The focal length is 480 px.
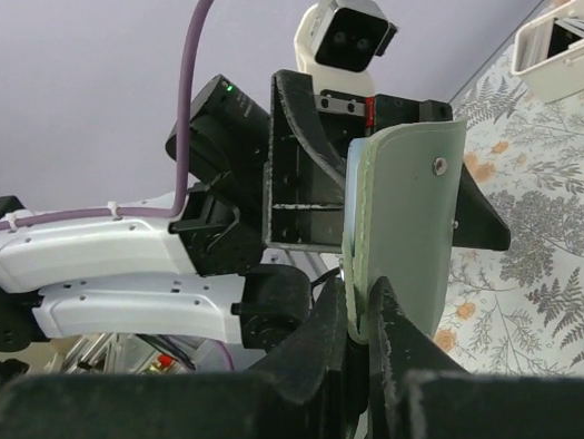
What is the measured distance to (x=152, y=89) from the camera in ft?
2.294

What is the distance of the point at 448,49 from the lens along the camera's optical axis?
764 mm

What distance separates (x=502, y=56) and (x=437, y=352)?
0.704 m

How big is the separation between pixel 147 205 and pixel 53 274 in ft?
0.338

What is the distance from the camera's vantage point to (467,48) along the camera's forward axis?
0.770m

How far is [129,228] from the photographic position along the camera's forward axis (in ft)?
1.377

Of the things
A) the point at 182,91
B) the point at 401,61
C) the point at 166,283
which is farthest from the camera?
the point at 401,61

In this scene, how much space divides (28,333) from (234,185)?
26.9 cm

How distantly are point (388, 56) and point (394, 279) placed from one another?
68.2 cm

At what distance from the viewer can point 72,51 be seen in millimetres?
663

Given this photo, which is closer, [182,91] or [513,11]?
[182,91]

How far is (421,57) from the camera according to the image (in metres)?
0.761

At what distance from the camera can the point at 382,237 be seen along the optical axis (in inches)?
5.10

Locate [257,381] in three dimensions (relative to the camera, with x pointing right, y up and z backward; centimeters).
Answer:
(-0.2, -1.2, -3.5)

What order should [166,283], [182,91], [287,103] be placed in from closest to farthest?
[287,103], [182,91], [166,283]

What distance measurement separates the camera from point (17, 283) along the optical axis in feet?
1.512

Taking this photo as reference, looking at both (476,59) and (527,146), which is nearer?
(527,146)

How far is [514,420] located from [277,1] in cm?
73.0

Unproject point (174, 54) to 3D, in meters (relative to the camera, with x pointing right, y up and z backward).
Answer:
(-0.157, 0.225, -0.688)

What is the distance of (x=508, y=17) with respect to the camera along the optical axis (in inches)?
30.06

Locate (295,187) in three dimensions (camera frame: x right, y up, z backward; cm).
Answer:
(0.3, 1.8, -27.8)

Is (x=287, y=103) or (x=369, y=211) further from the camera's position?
(x=287, y=103)

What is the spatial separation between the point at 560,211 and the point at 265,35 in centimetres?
47.1
